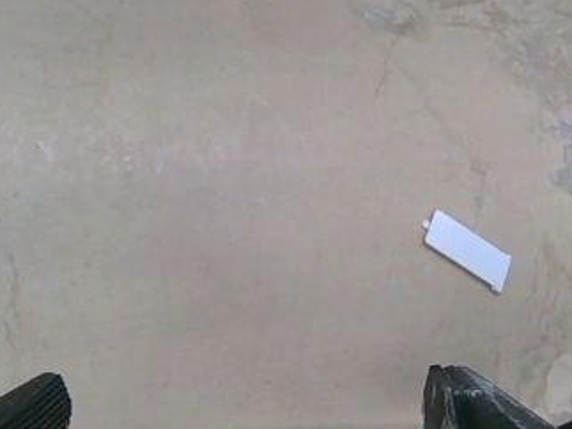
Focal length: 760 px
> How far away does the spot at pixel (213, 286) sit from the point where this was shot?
Somewhere near 15.3 inches.
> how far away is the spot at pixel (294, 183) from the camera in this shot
I'd say 16.8 inches.
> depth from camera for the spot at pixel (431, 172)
Its depth is about 18.5 inches.
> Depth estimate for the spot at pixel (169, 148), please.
It's roughly 15.7 inches from the lens.
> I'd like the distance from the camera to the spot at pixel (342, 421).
About 15.7 inches from the camera.
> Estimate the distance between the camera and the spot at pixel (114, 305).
Estimated at 14.4 inches.
